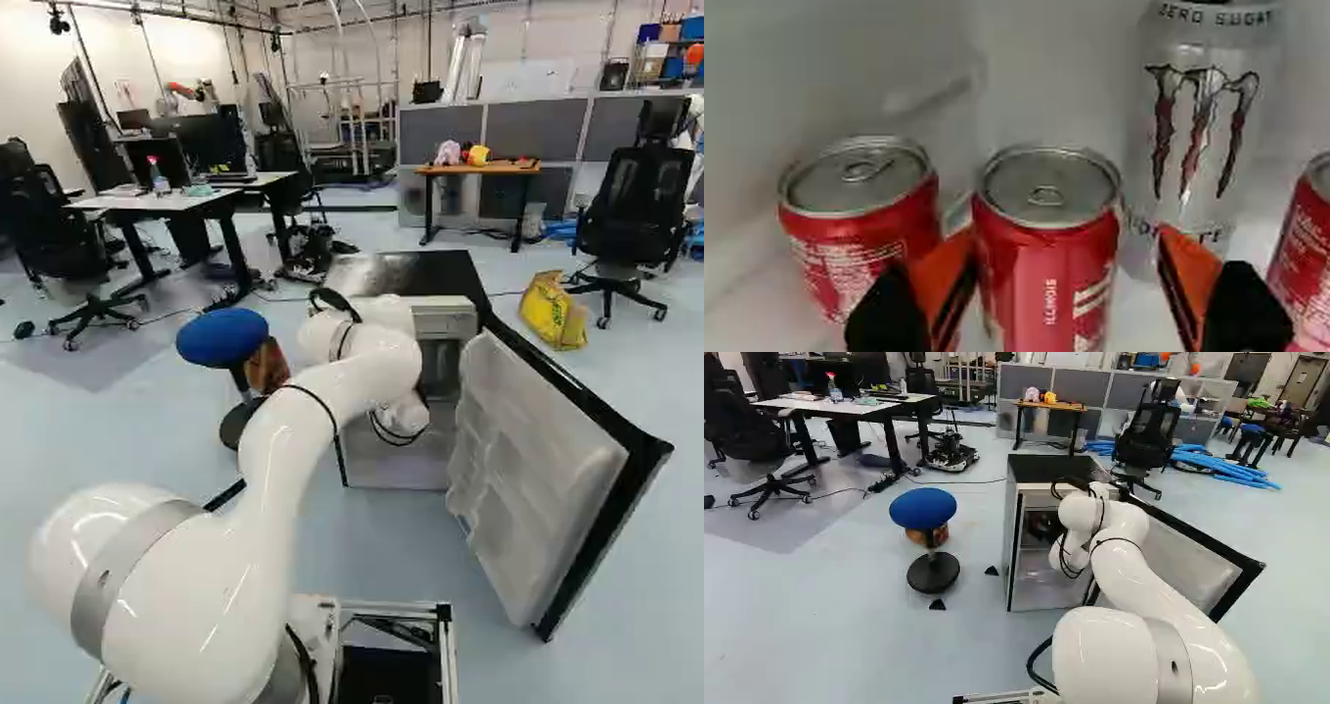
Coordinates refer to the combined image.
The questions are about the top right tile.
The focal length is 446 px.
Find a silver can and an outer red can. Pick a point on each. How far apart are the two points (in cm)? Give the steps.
Silver can: pixel (1202, 99), depth ≈ 19.0 cm
Outer red can: pixel (852, 237), depth ≈ 15.2 cm
Gap in the image plane ≈ 14.2 cm
Depth gap = 19.0 - 15.2 = 3.8 cm
Straight-line distance = √(gap in the image plane² + depth gap²) = √(14.2² + 3.8²) = 14.7 cm
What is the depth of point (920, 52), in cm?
24.0
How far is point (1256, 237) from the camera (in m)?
0.279
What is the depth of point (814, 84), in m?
0.184
